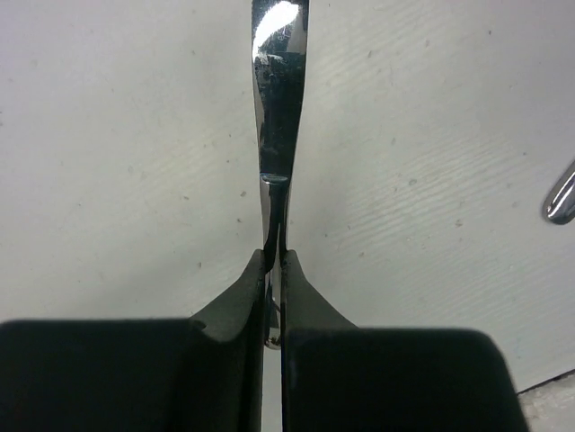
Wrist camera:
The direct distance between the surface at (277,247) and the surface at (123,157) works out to 121mm.
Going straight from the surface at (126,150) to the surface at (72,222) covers 56mm.
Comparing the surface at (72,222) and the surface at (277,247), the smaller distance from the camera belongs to the surface at (277,247).
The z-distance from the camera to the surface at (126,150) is 198mm.
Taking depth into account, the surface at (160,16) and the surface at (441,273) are 210mm apart.
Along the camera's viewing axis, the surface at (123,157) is 199mm out.
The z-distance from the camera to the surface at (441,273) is 201mm.
